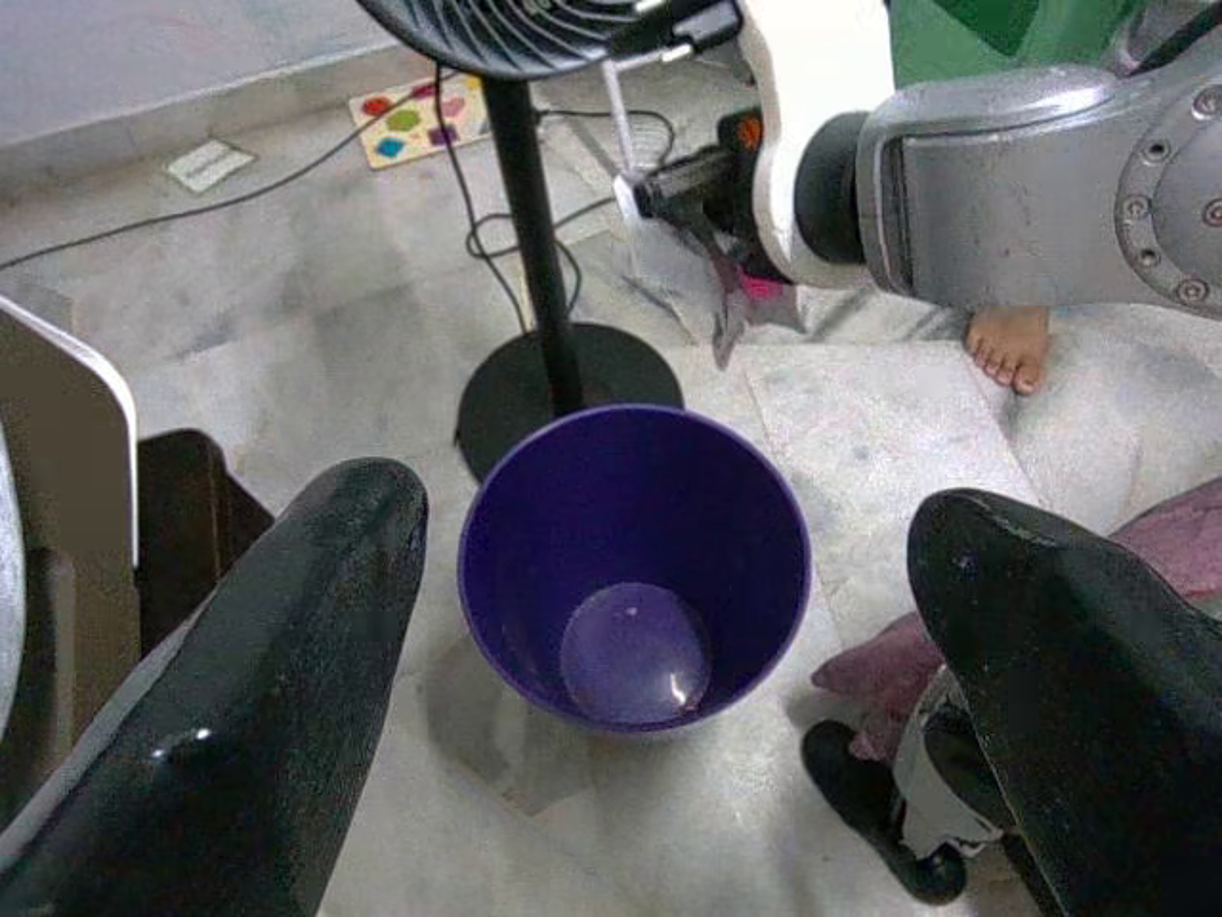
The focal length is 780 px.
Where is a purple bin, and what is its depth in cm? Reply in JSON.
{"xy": [634, 562], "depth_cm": 83.8}
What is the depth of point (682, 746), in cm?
79.3
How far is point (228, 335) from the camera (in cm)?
104.8
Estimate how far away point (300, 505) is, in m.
0.08
